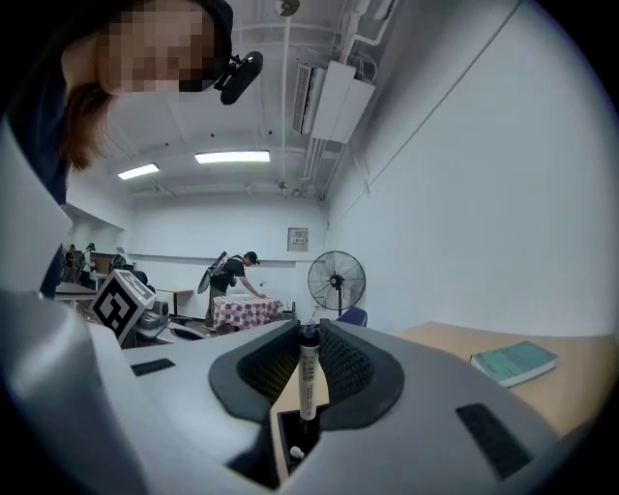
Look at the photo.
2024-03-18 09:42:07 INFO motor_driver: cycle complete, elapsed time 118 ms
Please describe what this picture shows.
A gripper holds a slim cylindrical object upright in a white-walled room, with a green book on a wooden surface to the right, a large fan behind, and people in the background and close by at the upper left.
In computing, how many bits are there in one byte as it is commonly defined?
Eight bits.
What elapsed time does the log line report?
The log line reports an elapsed time of 118 ms.
What's the depth to the checkered table at pixel (242, 309)?
5.2 ft.
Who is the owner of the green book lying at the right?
The photo does not reveal who owns the book.
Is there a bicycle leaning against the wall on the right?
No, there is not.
